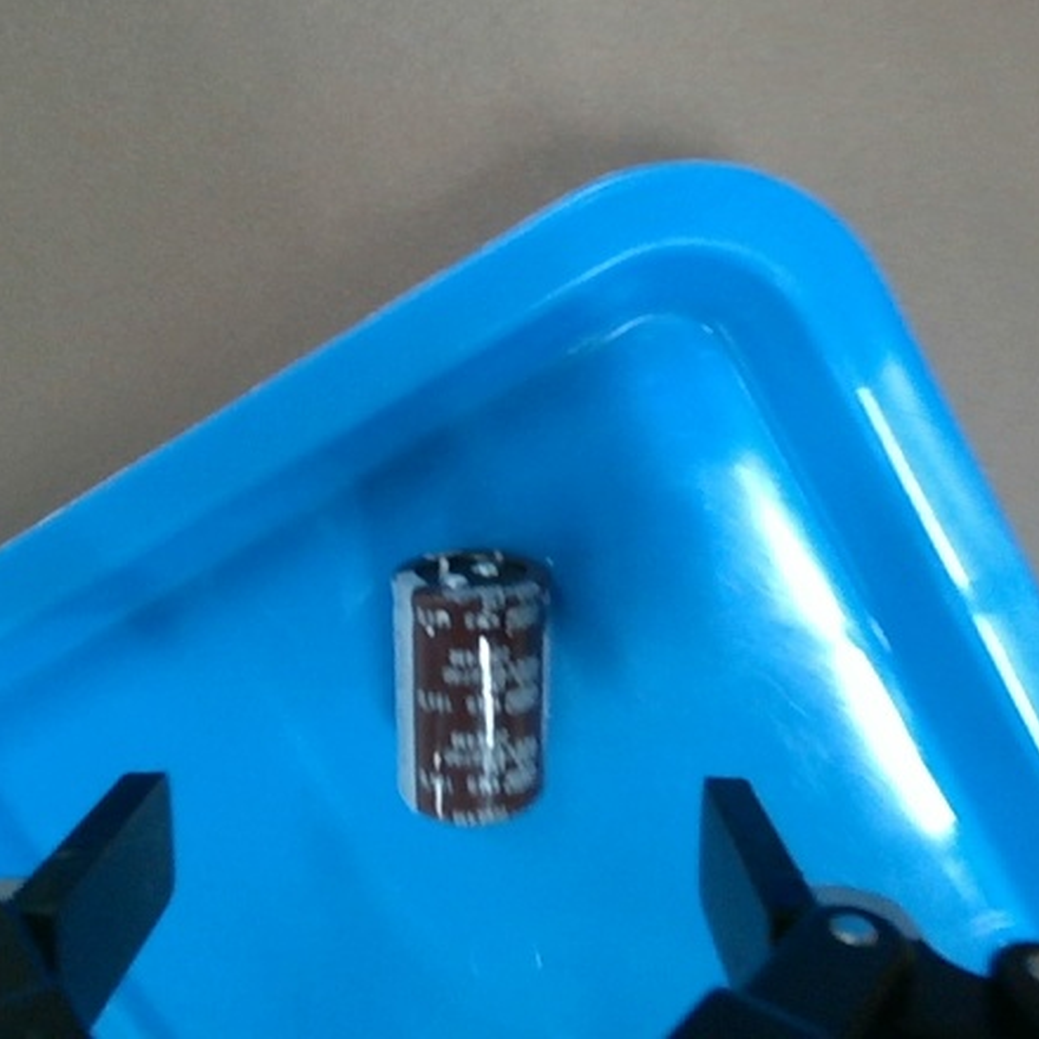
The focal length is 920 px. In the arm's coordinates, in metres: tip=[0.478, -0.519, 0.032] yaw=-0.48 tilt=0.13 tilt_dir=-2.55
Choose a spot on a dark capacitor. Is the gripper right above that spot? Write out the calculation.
Dark capacitor: at (478, 683)
Going straight down, the gripper lands at: (441, 806)
Gap right in the image ≈ 0.007 m
Gap up in the image ≈ 0.025 m
Image right, in the arm's axes = (cos(yaw), sin(yaw)) = (cos(-0.48), sin(-0.48)) = (0.887, -0.462)
Image up, in the arm's axes = (-sin(yaw), cos(yaw)) = (0.462, 0.887)
Move = gap right × image right + gap up × image up = 0.007 × (0.887, -0.462) + 0.025 × (0.462, 0.887) = (0.018, 0.019) m
Target = tip + move = (0.478, -0.519) + (0.018, 0.019) = (0.496, -0.500) m
Distance to move = √(0.018² + 0.019²) = 0.026 m
Lined up (within 0.02 m)? 0.026 ≥ 0.02, so no
